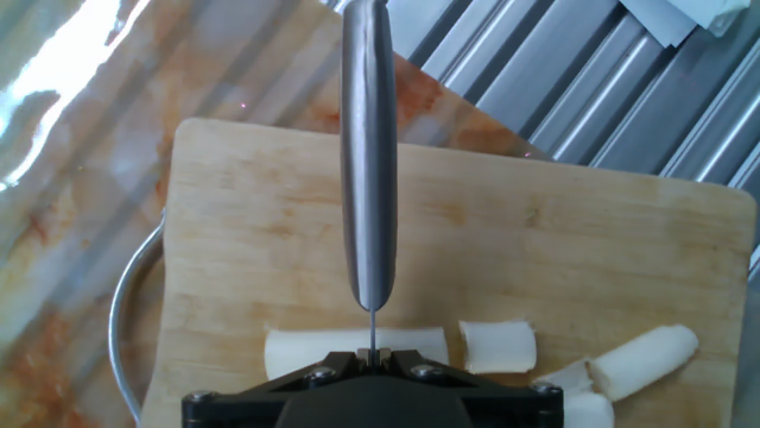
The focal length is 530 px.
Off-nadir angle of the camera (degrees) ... 3°
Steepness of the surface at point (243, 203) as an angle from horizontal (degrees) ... 1°
